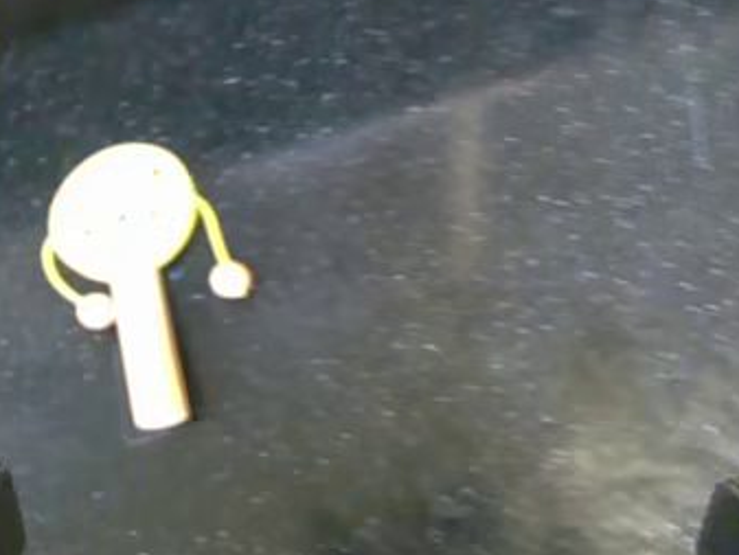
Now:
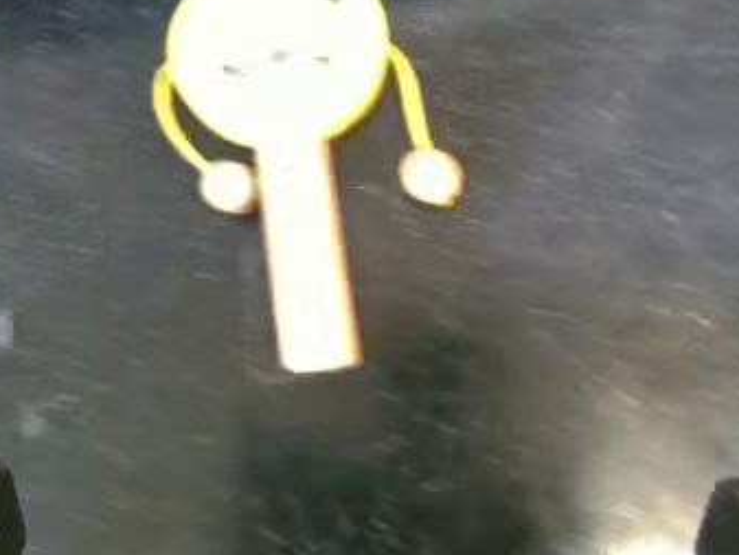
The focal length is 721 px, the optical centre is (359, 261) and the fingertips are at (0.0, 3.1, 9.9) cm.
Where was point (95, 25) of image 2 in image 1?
[3, 217]
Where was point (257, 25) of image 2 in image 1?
[108, 198]
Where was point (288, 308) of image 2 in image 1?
[136, 386]
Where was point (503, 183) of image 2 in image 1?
[283, 276]
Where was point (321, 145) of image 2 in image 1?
[155, 272]
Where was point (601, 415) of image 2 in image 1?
[370, 427]
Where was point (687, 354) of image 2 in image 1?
[422, 373]
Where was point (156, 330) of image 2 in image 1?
[58, 421]
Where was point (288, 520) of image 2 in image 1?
[156, 543]
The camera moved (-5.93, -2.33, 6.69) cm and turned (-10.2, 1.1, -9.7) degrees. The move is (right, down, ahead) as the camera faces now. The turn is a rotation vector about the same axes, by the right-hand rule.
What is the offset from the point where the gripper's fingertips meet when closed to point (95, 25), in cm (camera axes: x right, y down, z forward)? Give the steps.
In image 1: (3, 217)
Lens distortion: small
With the camera's turn undone = (3, 217) rotated by (10.2, -1.1, 9.7) degrees = (-3, 21)
Parallax in x = -3 − 95 = -98 px
Pixels from centre = -3 − 359 = -362 px
Depth = (focal length × move right − pixels from centre × move ahead) / parallax = (721 × (-5.93) − (-362) × 6.69) / (-98) = (-4275.53 − (-2421.78)) / (-98) = -1853.75 / (-98) = 18.9 cm
Right of the camera = (x − centre x) × depth / focal length = (95 − 359) × 18.9 / 721 = -6.9 cm
Down from the camera = (y − centre y) × depth / focal length = (25 − 261) × 18.9 / 721 = -6.2 cm
From the fingertips = (right, down, depth) − fingertips = (-6.9, -6.2, 18.9) − (0.0, 3.1, 9.9) = (-6.9, -9.3, 9.0) cm
Would the fingertips close on that exact spot? no
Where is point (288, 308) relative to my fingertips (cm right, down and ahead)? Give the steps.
In image 1: (136, 386)
Lens distortion: small
With the camera's turn undone = (136, 386) rotated by (10.2, -1.1, 9.7) degrees = (116, 217)
Parallax in x = 116 − 288 = -172 px
Pixels from centre = 116 − 359 = -243 px
Depth = (focal length × move right − pixels from centre × move ahead) / parallax = (721 × (-5.93) − (-243) × 6.69) / (-172) = (-4275.53 − (-1625.67)) / (-172) = -2649.86 / (-172) = 15.4 cm
Right of the camera = (x − centre x) × depth / focal length = (288 − 359) × 15.4 / 721 = -1.5 cm
Down from the camera = (y − centre y) × depth / focal length = (308 − 261) × 15.4 / 721 = 1.0 cm
From the fingertips = (right, down, depth) − fingertips = (-1.5, 1.0, 15.4) − (0.0, 3.1, 9.9) = (-1.5, -2.1, 5.5) cm
Would the fingertips close on that exact spot? no
